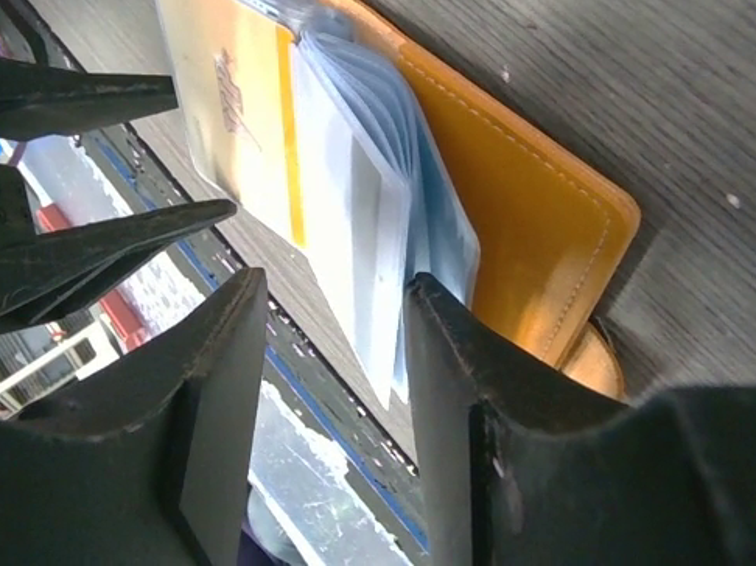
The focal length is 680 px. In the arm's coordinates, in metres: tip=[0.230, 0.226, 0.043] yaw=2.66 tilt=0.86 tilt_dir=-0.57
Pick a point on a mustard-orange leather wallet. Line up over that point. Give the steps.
Mustard-orange leather wallet: pixel (553, 215)
Going straight down, the gripper lands at: (379, 249)
Error right in the image ~ 0.030 m
Error up in the image ~ 0.026 m
Image right, in the arm's axes = (cos(yaw), sin(yaw)) = (cos(2.66), sin(2.66)) = (-0.886, 0.463)
Image up, in the arm's axes = (-sin(yaw), cos(yaw)) = (-0.463, -0.886)
Move = error right * image right + error up * image up = 0.030 * (-0.886, 0.463) + 0.026 * (-0.463, -0.886) = (-0.039, -0.009) m
New position = tip + move = (0.230, 0.226) + (-0.039, -0.009) = (0.191, 0.217) m
Length of the move = sqrt((-0.039)**2 + (-0.009)**2) = 0.040 m
Lined up before moving (within 0.02 m)? 0.040 >= 0.02, so no
